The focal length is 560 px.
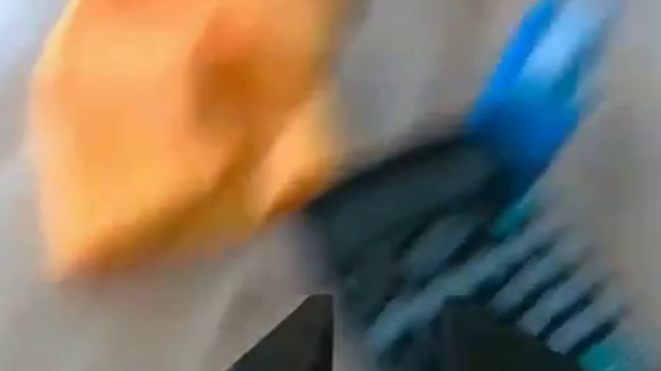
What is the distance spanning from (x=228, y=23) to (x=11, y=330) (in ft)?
0.62

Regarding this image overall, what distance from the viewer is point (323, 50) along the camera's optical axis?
358 mm

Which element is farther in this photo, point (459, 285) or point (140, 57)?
point (140, 57)

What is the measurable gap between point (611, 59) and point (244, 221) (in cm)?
30.5

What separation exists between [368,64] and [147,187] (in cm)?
17.7

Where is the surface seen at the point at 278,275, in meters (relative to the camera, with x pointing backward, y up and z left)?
(-0.264, -0.043, 0.025)

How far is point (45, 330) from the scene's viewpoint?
9.12 inches

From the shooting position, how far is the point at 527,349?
0.259 feet

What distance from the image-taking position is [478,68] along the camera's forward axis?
386mm

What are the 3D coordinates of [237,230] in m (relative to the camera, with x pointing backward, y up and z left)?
(-0.277, -0.023, 0.046)

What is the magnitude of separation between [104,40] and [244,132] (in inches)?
3.38

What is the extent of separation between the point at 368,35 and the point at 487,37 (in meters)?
0.09

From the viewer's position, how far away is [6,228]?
259 millimetres

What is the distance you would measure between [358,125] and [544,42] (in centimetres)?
11.4

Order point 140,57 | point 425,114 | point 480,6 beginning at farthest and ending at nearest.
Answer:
1. point 480,6
2. point 425,114
3. point 140,57

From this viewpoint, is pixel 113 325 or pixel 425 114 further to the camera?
pixel 425 114

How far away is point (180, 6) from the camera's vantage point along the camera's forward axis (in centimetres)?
31.3

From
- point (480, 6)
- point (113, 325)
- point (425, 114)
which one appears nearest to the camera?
point (113, 325)

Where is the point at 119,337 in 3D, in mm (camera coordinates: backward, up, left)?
(-234, -65, 90)

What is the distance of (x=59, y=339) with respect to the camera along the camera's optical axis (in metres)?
0.23

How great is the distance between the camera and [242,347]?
239 millimetres

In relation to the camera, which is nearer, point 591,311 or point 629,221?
point 591,311

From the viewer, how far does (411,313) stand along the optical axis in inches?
9.17
